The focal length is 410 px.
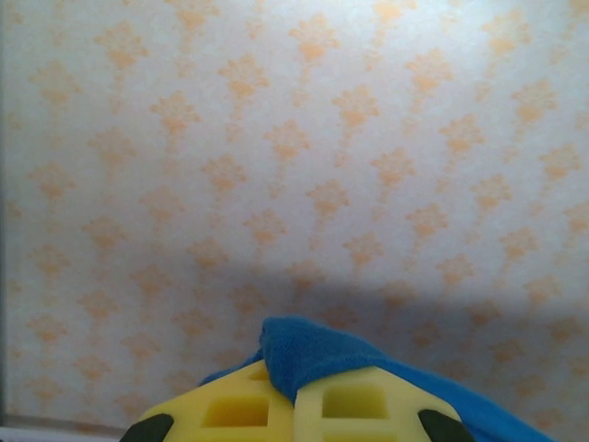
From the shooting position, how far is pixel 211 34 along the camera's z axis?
460 mm

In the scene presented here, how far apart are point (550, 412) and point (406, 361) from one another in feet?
0.967

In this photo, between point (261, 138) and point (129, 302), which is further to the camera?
point (129, 302)

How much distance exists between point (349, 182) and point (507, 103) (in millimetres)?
218

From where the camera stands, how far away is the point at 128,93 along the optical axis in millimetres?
482

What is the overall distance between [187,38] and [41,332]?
0.486 m

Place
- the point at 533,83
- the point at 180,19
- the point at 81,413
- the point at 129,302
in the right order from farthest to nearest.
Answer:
the point at 81,413 > the point at 129,302 > the point at 533,83 > the point at 180,19

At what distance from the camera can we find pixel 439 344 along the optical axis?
2.133 ft

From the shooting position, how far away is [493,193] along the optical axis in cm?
55.1

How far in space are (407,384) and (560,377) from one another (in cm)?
78.5

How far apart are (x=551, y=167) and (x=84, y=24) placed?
0.605 meters

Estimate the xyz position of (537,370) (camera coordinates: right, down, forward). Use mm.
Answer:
(405, 249, 678)

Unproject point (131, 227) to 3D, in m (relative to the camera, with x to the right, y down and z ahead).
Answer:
(-0.222, 0.009, 0.552)

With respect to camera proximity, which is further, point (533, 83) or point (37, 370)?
point (37, 370)

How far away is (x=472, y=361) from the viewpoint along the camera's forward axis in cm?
66.7

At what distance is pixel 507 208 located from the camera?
0.561m

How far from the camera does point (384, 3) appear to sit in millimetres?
454

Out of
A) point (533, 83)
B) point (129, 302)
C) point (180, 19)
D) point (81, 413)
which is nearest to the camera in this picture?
point (180, 19)

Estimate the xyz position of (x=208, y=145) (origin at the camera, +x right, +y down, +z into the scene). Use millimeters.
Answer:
(-109, -96, 511)

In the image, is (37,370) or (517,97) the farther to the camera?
(37,370)

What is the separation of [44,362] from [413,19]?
2.372 ft

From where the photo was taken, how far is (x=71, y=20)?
0.447 m

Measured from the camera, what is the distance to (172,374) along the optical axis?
655 millimetres
